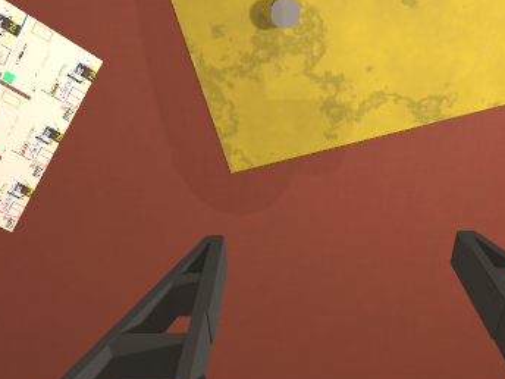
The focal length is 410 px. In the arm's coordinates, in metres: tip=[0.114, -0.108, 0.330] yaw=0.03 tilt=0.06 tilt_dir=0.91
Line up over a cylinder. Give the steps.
Cylinder: at (285, 12)
Spot straight below the gripper: (289, 63)
Error right in the image ~ -0.004 m
Error up in the image ~ 0.044 m
Image right, in the arm's axes = (cos(yaw), sin(yaw)) = (cos(0.03), sin(0.03)) = (1.000, 0.030)
Image up, in the arm's axes = (-sin(yaw), cos(yaw)) = (-0.030, 1.000)
Move = error right * image right + error up * image up = -0.004 * (1.000, 0.030) + 0.044 * (-0.030, 1.000) = (-0.005, 0.044) m
Target = tip + move = (0.114, -0.108) + (-0.005, 0.044) = (0.109, -0.064) m
Length of the move = sqrt((-0.005)**2 + 0.044**2) = 0.044 m
Already lined up (within 0.02 m)? 0.044 >= 0.02, so no
